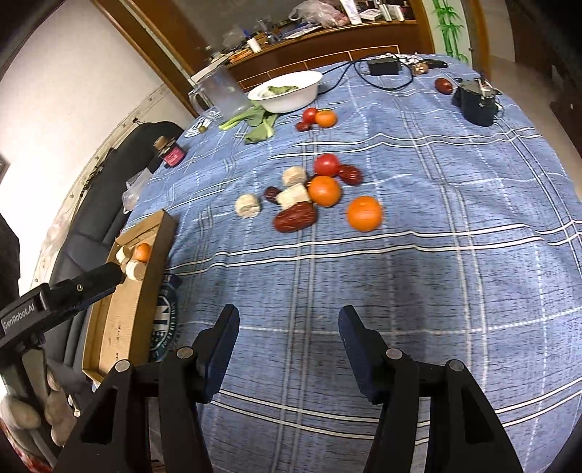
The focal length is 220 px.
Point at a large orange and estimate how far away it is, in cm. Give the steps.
Location: (365, 213)
Edges: (364, 195), (364, 232)
Span in the image = 232 - 195 = 37 px
True span ≈ 3.3 cm
Depth = focal length * true span / span in the image = 220 * 3.3 / 37 = 19.6 cm
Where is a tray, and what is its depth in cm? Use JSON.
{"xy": [127, 309], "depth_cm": 30.3}
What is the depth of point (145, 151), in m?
1.067
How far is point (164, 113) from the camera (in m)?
1.252
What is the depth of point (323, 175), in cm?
24.8
